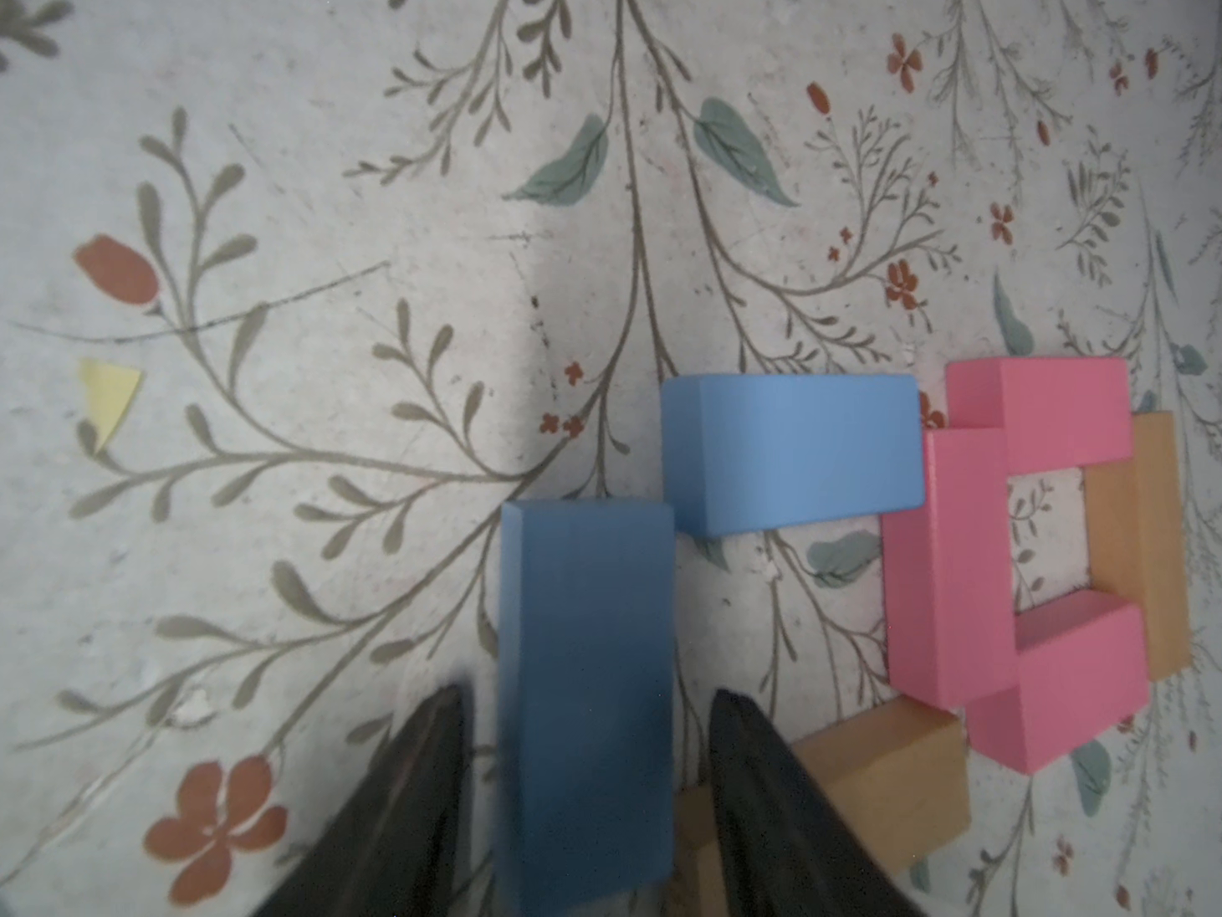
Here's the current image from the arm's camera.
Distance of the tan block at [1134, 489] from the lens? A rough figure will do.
Approximately 170 mm.

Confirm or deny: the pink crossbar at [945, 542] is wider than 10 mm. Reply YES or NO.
YES

